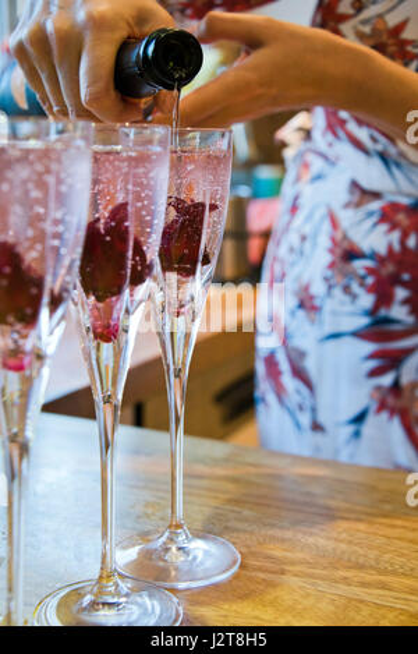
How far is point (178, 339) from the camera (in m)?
0.51
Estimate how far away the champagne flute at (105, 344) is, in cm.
43.2
